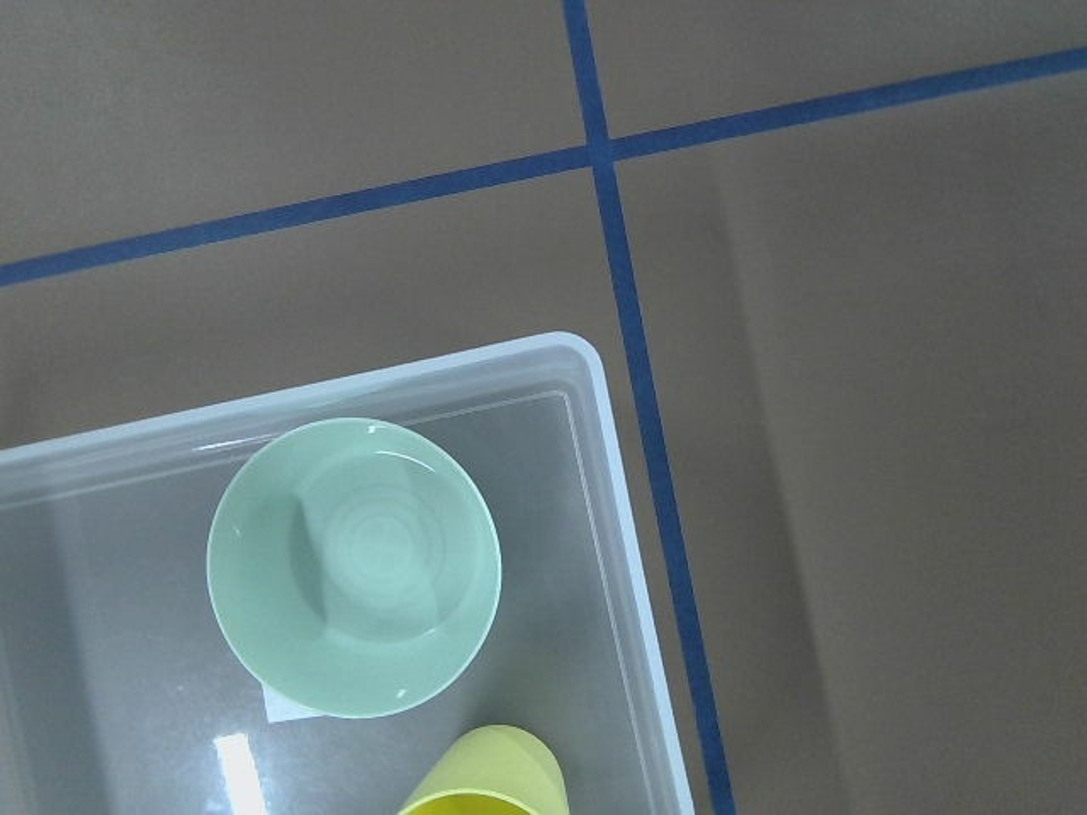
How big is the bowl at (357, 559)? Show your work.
Physical size ~ 12.4 cm
Edges: (354, 418), (354, 717)
Size in pixels = 717 - 418 = 299 px
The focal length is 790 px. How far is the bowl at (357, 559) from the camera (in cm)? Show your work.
Depth = focal length * physical size / size in pixels = 790 * 12.4 / 299 = 32.8 cm
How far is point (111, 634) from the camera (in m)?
0.366
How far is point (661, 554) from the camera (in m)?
0.353
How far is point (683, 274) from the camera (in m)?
0.353
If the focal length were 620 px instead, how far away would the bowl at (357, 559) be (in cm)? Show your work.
Depth = focal length * physical size / size in pixels = 620 * 12.4 / 299 = 25.7 cm
